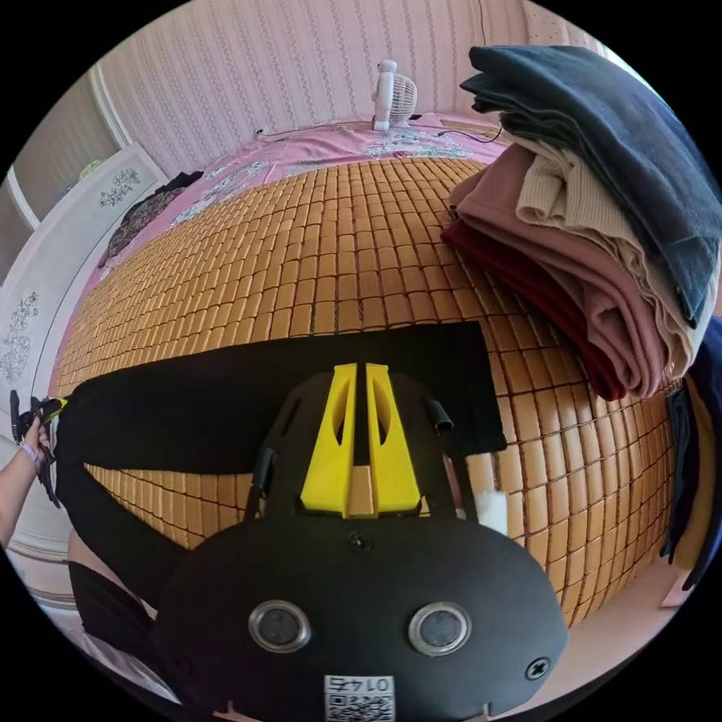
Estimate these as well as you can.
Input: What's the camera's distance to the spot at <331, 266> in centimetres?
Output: Approximately 22.0cm
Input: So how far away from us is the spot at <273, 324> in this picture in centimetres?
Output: Approximately 19.8cm
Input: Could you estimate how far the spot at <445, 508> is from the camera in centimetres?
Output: Approximately 5.3cm
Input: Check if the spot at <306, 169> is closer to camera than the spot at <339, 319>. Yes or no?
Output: No
